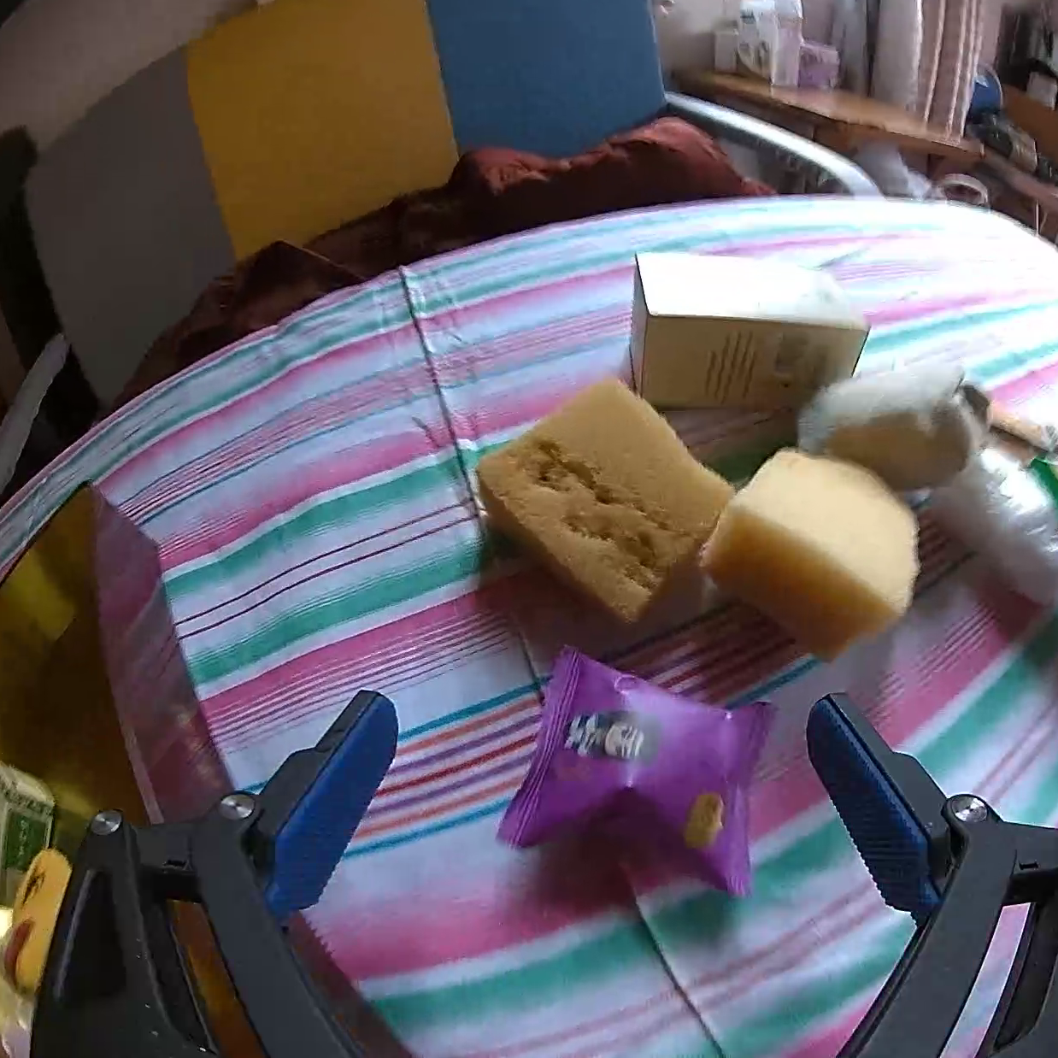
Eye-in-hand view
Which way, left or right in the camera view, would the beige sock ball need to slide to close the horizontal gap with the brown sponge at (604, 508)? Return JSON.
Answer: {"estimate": "left"}
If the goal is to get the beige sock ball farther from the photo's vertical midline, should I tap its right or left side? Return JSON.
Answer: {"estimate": "left"}
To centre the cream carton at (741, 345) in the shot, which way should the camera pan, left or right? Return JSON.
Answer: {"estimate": "right"}
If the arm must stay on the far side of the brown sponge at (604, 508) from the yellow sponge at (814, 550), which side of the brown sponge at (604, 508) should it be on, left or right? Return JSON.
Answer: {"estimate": "left"}
